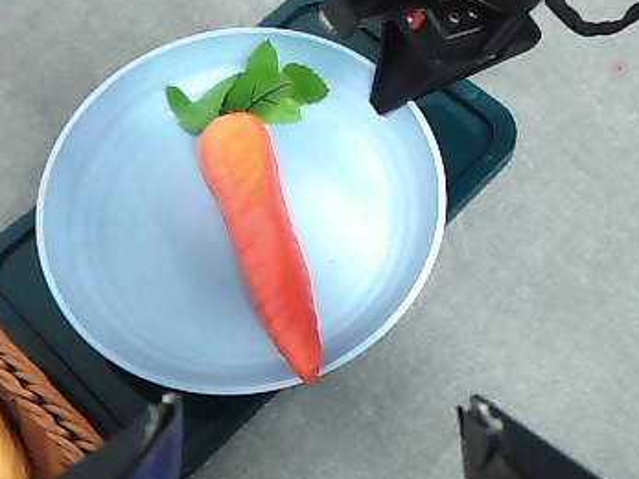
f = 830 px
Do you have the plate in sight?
Yes.
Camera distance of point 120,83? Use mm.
About 447 mm.
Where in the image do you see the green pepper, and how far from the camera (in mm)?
I don't see a green pepper.
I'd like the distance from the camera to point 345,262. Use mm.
About 416 mm.
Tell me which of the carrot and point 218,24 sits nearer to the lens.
The carrot.
